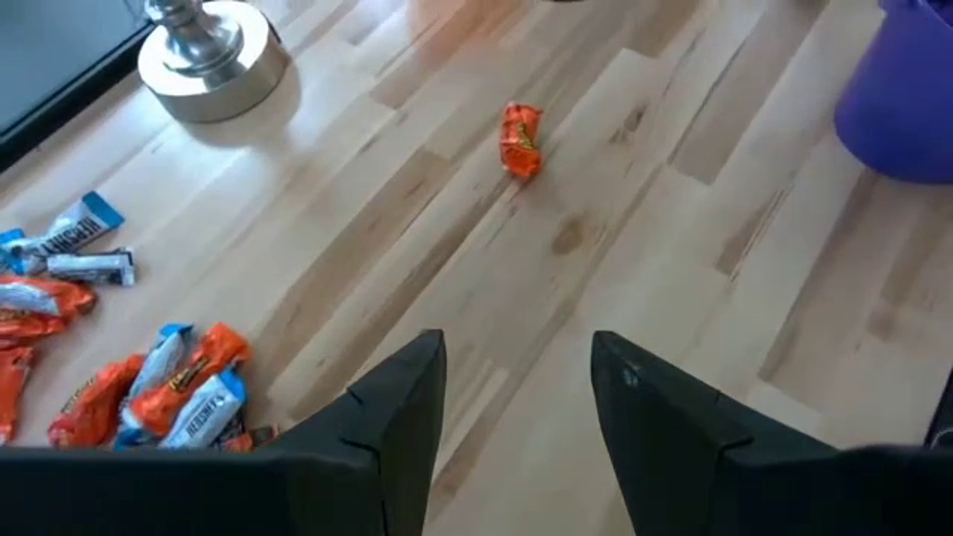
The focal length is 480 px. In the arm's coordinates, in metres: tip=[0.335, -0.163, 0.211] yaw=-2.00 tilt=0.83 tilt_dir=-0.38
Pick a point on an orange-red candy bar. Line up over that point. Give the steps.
Orange-red candy bar: pixel (84, 425)
Spot straight below the gripper: (519, 463)
Gap right in the image ~ -0.288 m
Gap up in the image ~ 0.023 m
Image right, in the arm's axes = (cos(yaw), sin(yaw)) = (cos(-2.00), sin(-2.00)) = (-0.416, -0.909)
Image up, in the arm's axes = (-sin(yaw), cos(yaw)) = (0.909, -0.416)
Move = gap right * image right + gap up * image up = -0.288 * (-0.416, -0.909) + 0.023 * (0.909, -0.416) = (0.141, 0.252) m
New position = tip + move = (0.335, -0.163) + (0.141, 0.252) = (0.476, 0.089) m
Distance to move = sqrt(0.141**2 + 0.252**2) = 0.289 m
Lined up before moving (within 0.02 m)? 0.289 >= 0.02, so no
